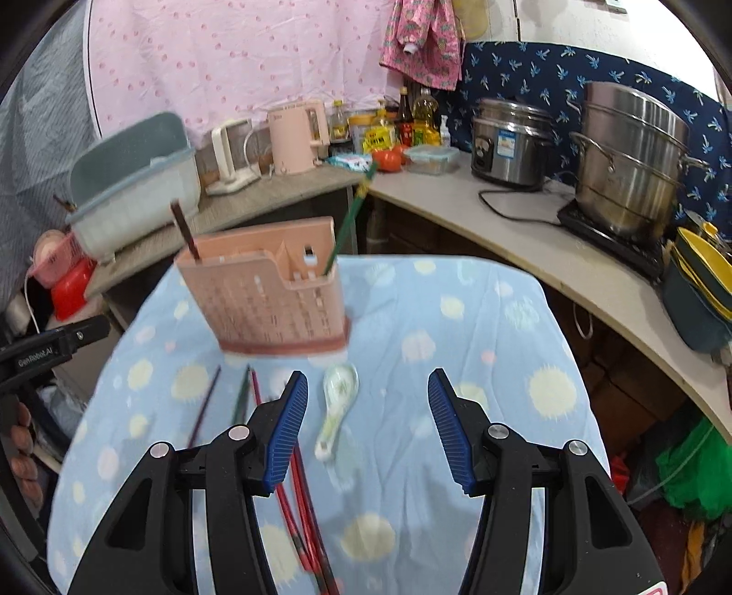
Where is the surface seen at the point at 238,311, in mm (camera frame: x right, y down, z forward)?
(-149, 4, 302)

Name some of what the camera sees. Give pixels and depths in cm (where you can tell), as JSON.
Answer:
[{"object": "white ceramic spoon", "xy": [338, 403], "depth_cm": 28.4}, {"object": "steel pot", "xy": [633, 164]}, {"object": "pink perforated utensil holder", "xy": [270, 298], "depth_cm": 28.6}, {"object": "green chopstick", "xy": [349, 219]}, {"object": "rice cooker", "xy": [512, 142], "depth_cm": 59.3}, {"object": "dark brown chopstick", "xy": [184, 231], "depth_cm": 21.7}]

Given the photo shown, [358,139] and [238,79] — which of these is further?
[358,139]

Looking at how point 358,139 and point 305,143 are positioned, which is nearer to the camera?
point 305,143

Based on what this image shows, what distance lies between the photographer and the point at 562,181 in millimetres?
775

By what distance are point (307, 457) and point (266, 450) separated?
0.677 feet

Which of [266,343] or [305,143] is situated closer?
[266,343]

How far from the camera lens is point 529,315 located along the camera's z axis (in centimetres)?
34.5

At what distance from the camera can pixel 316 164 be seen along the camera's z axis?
2.702ft

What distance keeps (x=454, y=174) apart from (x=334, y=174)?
1.217ft

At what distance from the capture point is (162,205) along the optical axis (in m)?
0.533

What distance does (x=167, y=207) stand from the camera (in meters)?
0.546

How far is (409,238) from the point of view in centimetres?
86.6

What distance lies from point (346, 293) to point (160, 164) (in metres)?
0.552

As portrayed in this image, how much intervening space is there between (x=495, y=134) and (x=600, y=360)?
62.8 cm

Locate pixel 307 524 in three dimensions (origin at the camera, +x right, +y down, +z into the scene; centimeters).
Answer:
(-5.3, 19.0, 19.2)

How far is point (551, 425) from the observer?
232mm

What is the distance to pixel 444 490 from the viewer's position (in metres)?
0.207
